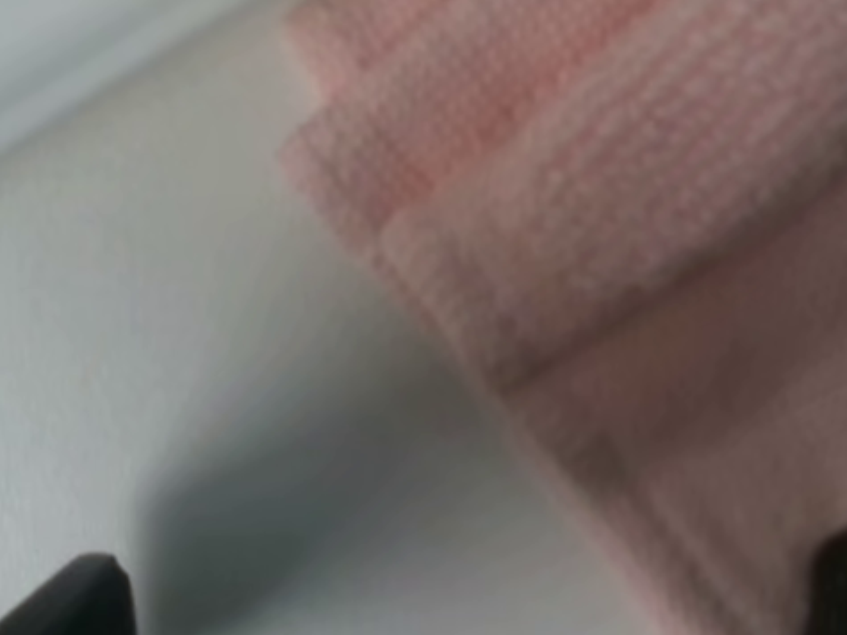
### Under 1.1 in from my fingertips to the pink towel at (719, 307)?
No

